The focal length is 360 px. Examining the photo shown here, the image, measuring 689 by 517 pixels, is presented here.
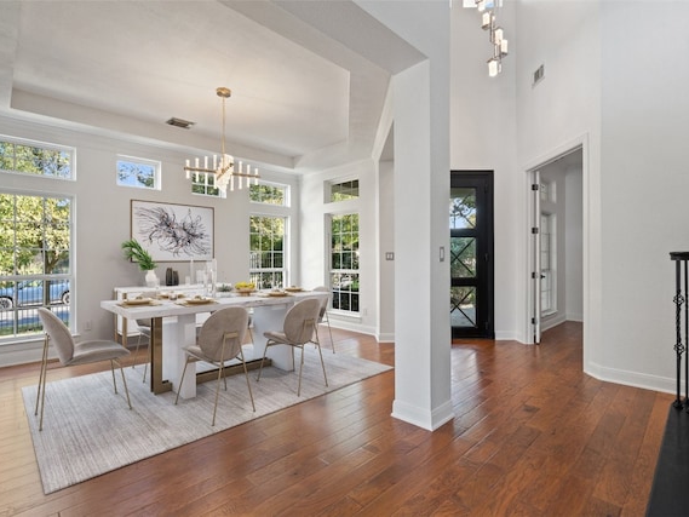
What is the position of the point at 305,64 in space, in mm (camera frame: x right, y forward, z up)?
(-379, 3491, 1889)

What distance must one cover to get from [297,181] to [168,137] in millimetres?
2565

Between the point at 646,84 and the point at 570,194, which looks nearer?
the point at 646,84

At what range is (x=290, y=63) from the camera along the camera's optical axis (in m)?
3.46

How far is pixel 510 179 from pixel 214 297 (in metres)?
4.13

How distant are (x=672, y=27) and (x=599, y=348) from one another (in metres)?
2.81

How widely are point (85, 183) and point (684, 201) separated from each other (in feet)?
21.0

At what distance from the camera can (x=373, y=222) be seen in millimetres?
5854

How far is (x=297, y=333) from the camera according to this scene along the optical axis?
3.19 metres

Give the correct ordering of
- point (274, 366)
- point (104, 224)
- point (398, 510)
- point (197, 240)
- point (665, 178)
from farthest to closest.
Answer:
point (197, 240) → point (104, 224) → point (274, 366) → point (665, 178) → point (398, 510)

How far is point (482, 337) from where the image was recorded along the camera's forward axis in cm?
507

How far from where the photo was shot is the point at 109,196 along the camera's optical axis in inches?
190

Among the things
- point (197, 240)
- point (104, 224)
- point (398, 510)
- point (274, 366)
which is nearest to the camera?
point (398, 510)

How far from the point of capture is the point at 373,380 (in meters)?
3.47

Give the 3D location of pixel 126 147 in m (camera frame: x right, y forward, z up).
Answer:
(-3.03, 4.96, 1.55)

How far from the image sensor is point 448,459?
81.4 inches

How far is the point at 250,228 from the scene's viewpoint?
6.41 meters

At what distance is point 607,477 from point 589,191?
8.76 feet

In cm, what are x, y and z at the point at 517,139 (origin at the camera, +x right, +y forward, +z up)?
(237, 492, 162)

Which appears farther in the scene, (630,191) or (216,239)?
(216,239)

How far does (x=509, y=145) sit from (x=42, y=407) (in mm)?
5699

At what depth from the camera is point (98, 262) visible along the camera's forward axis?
471 cm

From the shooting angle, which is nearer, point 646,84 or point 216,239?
point 646,84
